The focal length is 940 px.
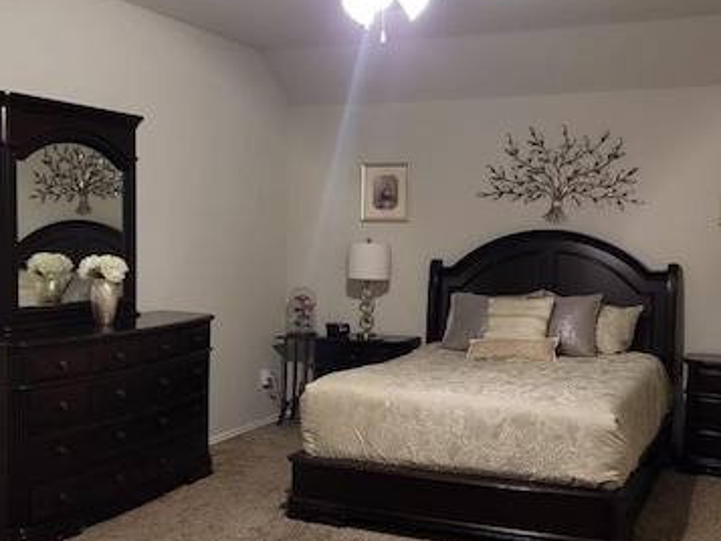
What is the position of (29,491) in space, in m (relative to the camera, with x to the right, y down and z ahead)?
(-1.44, 0.96, 4.02)

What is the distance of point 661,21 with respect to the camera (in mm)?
5498

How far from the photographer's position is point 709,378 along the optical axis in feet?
18.2

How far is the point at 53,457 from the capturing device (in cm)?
414

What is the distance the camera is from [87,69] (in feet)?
16.1

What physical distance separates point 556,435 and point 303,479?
1.26 meters

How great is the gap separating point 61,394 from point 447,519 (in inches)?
72.2

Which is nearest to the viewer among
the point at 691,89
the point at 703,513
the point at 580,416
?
the point at 580,416

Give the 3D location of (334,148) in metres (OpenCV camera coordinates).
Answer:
(-0.20, -0.91, 6.98)

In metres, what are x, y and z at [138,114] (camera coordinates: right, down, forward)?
(-1.26, -0.89, 5.31)

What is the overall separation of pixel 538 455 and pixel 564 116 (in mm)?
2963

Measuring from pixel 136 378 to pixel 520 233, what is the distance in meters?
2.91

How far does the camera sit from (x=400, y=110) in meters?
6.79

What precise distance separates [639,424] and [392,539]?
4.27 ft

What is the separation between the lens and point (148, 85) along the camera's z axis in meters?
5.39

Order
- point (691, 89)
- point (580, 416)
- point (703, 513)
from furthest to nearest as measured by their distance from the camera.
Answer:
point (691, 89), point (703, 513), point (580, 416)

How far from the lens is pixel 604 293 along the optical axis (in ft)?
20.0

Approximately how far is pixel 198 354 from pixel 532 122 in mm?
2795

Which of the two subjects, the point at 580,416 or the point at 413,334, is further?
the point at 413,334

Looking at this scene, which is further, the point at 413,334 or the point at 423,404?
the point at 413,334

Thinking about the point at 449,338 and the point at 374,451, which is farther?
the point at 449,338

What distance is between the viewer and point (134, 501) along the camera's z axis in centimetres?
465

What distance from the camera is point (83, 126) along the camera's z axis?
4830mm
